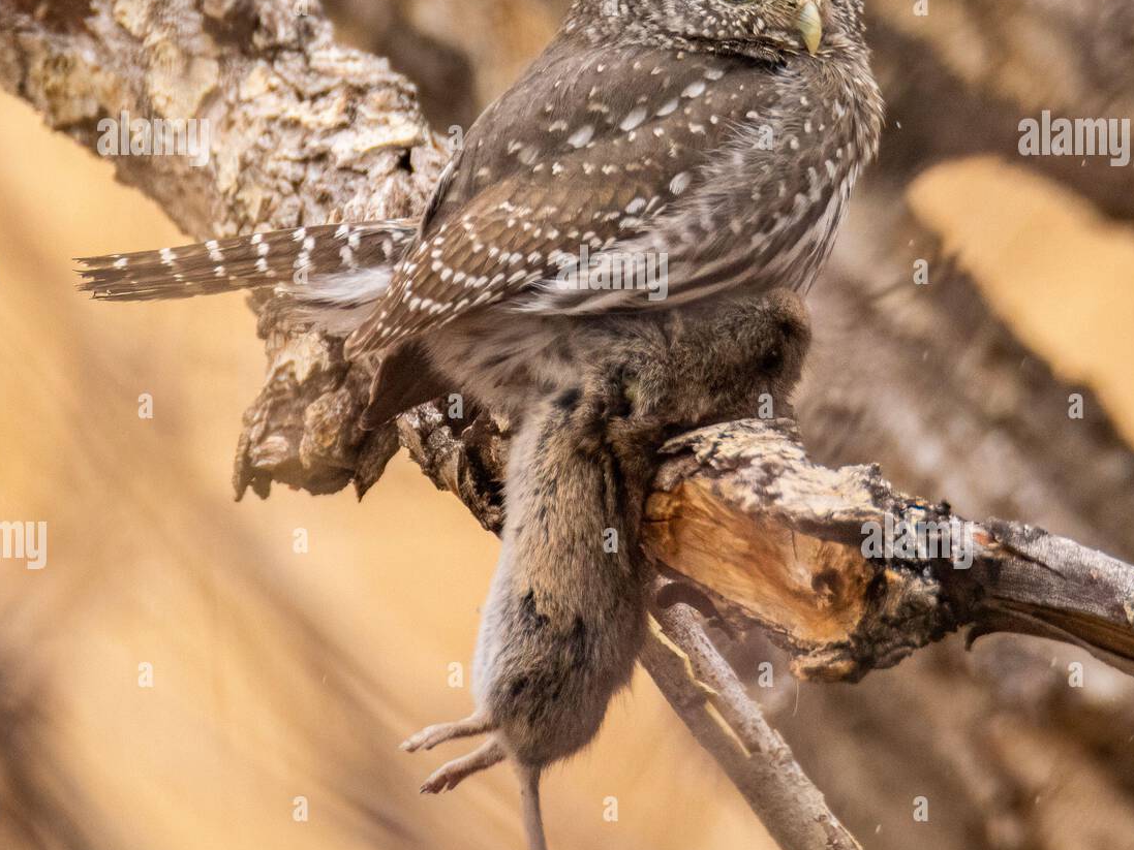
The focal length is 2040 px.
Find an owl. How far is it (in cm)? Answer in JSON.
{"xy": [599, 174], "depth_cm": 36.5}
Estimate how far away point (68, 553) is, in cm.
41.5
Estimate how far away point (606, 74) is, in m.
0.38
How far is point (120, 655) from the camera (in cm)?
41.0
